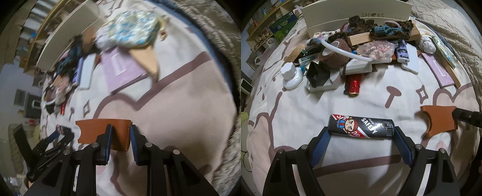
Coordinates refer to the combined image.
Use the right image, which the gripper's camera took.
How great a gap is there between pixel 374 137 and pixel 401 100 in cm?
6.6

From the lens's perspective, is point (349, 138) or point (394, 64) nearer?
point (349, 138)

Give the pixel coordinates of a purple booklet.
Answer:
(439, 70)

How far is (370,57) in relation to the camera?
0.362 ft

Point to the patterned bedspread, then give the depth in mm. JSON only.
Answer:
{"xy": [301, 108], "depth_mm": 122}

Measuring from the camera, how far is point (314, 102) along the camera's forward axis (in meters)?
0.126

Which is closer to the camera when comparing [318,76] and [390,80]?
[318,76]

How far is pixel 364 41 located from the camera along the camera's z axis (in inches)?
5.32

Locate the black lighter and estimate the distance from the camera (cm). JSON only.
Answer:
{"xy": [361, 127], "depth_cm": 10.2}

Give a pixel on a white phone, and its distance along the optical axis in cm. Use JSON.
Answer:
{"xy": [411, 61], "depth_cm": 14.4}

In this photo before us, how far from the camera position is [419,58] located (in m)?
0.159

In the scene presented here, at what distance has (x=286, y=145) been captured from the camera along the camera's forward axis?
9.6 centimetres

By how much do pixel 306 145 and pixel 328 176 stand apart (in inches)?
2.15

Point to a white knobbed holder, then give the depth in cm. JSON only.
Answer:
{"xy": [291, 76], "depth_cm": 12.4}

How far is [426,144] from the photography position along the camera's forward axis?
0.098m

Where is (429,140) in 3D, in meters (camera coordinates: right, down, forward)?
(0.101, 0.054, 0.100)

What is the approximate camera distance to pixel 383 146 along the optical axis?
102 mm

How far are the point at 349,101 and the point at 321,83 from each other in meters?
0.046

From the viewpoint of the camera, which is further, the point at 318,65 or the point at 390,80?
the point at 390,80

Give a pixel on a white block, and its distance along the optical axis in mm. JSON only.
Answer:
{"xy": [356, 67], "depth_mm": 120}

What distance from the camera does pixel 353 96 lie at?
129 mm

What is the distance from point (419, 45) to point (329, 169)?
0.298m

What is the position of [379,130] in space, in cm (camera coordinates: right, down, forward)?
(2.1, 3.1, 10.1)
